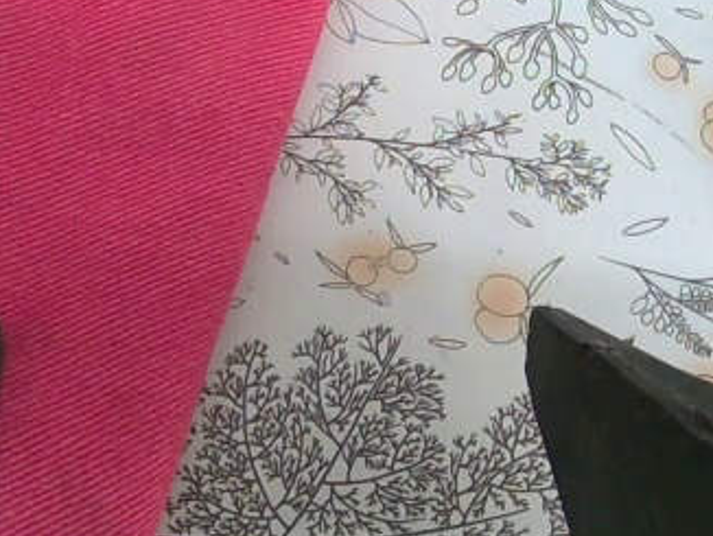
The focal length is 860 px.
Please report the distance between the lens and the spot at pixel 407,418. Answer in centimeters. 18
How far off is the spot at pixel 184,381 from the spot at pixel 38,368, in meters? 0.03
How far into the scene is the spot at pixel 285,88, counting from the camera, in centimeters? 18
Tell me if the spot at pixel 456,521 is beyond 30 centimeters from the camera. No
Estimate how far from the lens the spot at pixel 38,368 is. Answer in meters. 0.14
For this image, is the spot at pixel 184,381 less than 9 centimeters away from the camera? No
